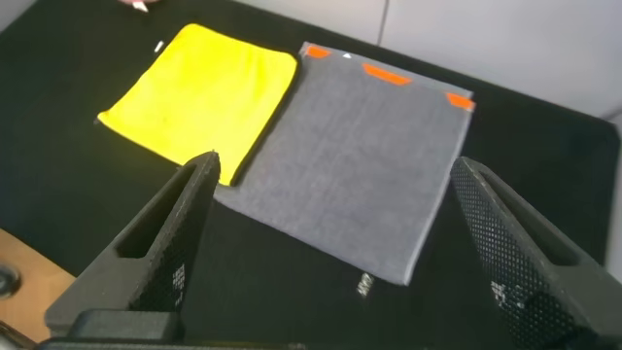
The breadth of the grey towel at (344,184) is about 29.3 centimetres.
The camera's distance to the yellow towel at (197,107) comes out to 57.1 centimetres.
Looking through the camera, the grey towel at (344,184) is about 49.3 centimetres away.
